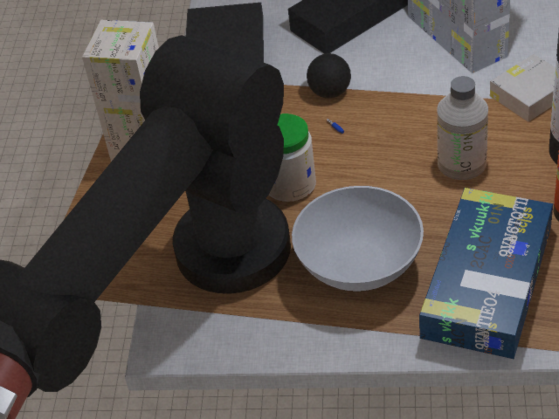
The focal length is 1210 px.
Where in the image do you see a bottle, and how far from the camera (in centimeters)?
(462,131), 148.9 centimeters

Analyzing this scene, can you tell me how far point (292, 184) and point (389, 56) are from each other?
316 mm

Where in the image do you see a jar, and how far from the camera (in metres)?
(294,161), 1.497 metres

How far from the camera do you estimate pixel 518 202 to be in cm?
145.3

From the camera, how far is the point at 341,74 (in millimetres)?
1644

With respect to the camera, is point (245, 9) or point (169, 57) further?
point (245, 9)

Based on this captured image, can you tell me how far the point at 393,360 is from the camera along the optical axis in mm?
1366

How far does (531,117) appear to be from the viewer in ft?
5.279

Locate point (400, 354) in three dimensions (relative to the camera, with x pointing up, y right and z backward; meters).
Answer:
(-0.165, 0.137, -1.370)

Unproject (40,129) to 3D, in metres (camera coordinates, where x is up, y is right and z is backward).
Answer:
(0.187, -0.559, -2.832)

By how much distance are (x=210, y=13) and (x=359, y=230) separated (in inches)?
19.07

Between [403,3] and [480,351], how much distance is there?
0.645 metres

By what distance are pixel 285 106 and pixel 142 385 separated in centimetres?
47.6

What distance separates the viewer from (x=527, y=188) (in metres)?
1.528

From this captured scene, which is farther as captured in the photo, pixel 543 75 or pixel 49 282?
pixel 543 75

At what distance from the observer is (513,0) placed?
1.795m

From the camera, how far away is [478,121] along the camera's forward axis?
148.4 centimetres

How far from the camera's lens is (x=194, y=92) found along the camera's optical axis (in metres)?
1.285

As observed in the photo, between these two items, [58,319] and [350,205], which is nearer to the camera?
[58,319]
